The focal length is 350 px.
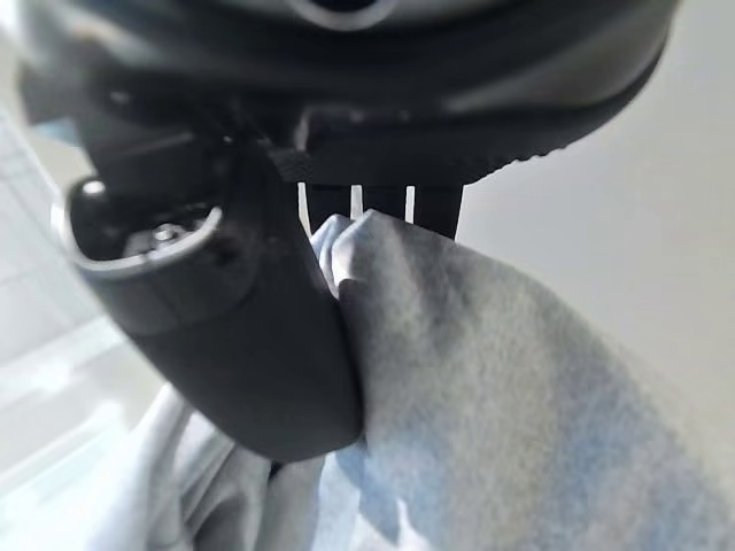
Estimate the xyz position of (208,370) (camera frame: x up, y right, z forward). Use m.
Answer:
(-0.016, -0.030, 0.066)

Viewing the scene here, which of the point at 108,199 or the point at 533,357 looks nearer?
the point at 108,199

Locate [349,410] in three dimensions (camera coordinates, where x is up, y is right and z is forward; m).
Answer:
(-0.029, -0.004, 0.081)

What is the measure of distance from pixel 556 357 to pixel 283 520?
8.1cm

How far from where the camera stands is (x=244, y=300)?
60mm

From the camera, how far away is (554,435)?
0.080m

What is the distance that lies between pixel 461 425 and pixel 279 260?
0.055 meters

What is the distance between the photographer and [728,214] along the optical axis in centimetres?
37.7

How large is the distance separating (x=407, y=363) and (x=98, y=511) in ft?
0.265

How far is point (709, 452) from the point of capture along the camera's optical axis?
72 mm

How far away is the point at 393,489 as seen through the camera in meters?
0.083

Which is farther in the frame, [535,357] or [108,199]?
[535,357]

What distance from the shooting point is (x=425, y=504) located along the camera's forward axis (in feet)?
0.263

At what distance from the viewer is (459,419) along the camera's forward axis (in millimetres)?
80

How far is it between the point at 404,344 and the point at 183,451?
2.44 inches

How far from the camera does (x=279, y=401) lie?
0.235ft

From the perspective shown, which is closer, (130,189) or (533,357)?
(130,189)

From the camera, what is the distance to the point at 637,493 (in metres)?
0.076

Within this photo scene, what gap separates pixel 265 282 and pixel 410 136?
39 millimetres

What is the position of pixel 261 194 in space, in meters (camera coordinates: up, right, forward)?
(0.015, -0.017, 0.057)
